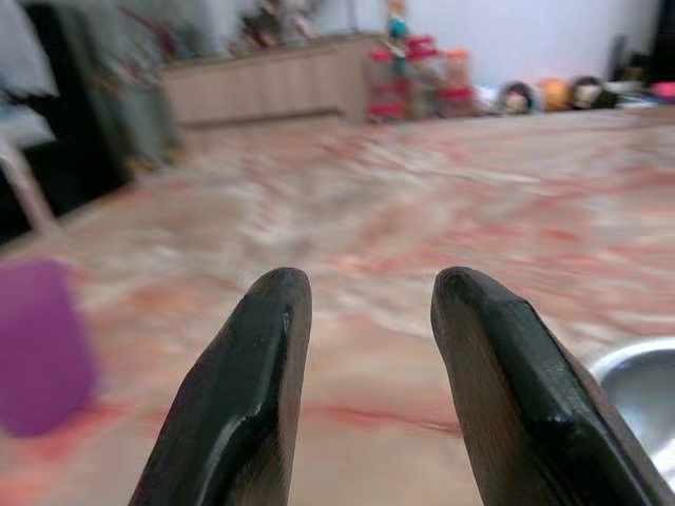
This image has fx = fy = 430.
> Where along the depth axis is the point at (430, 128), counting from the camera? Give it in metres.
0.910 metres
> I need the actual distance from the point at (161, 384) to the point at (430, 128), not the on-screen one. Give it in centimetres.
79.0 centimetres
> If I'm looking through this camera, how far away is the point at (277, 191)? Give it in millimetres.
625 millimetres
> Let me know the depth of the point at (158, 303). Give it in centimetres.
37.0 centimetres
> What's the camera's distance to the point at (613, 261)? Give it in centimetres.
34.7 centimetres
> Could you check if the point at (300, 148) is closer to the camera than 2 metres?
Yes
